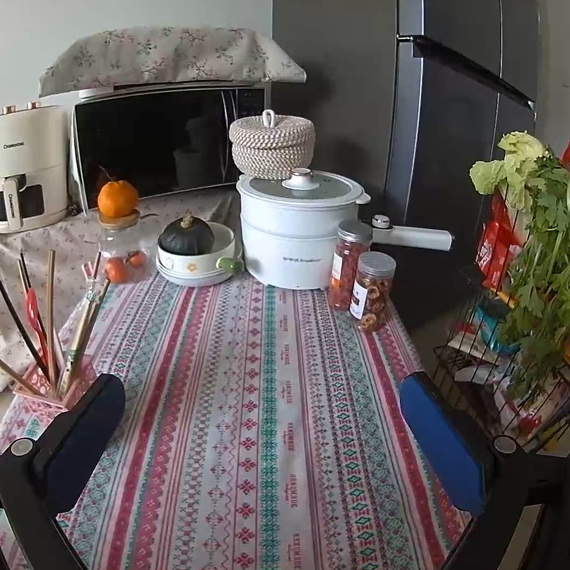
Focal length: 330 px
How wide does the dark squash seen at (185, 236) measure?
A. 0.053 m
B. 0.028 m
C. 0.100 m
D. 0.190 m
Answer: C
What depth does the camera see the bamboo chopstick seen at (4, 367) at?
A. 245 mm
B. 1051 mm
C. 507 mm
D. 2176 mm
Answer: A
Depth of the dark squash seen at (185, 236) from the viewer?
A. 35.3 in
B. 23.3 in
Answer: B
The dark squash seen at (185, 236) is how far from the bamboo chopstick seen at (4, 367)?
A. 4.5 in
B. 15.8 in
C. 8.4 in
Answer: B
